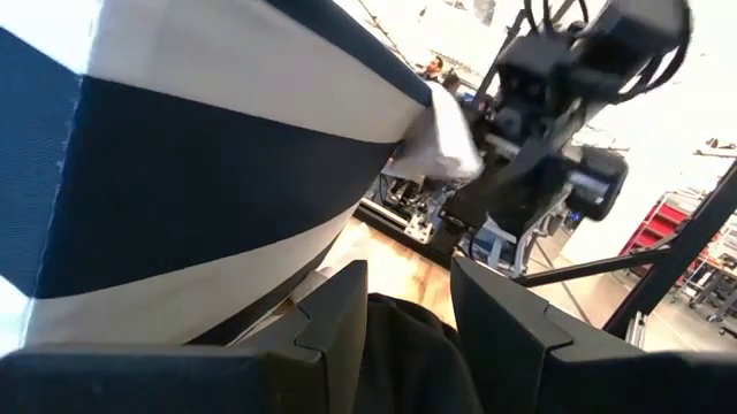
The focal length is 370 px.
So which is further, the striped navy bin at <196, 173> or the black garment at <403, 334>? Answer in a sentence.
In terms of distance to the camera, between the striped navy bin at <196, 173> and the black garment at <403, 334> the larger belongs to the black garment.
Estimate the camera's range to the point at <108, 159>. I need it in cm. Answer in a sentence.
The distance between the lens and the point at <108, 159> is 9.1 cm.
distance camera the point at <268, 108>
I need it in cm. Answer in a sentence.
The point at <268, 108> appears at a camera distance of 12.0 cm.
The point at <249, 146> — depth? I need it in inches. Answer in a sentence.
The point at <249, 146> has a depth from the camera of 4.9 in.
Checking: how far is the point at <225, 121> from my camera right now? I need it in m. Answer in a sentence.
In this image, the depth of the point at <225, 121> is roughly 0.110 m.
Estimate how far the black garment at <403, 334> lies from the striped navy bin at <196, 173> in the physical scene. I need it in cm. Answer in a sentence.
Measured in 3D, the distance from the striped navy bin at <196, 173> to the black garment at <403, 334> is 16.0 cm.
